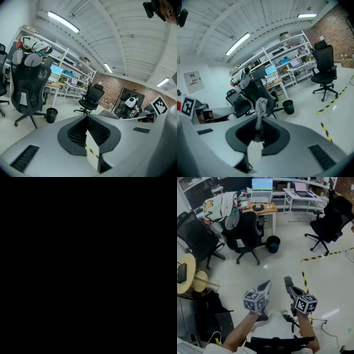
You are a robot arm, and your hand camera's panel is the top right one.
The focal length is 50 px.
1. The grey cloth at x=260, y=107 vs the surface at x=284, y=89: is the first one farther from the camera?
no
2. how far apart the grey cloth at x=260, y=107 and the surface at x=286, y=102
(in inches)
50.4 in
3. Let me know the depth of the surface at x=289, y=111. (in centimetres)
110.0 cm
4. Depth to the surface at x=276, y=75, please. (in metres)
1.436 m
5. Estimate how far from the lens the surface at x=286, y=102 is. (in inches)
48.6 in
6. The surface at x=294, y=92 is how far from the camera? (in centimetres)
184.9 cm
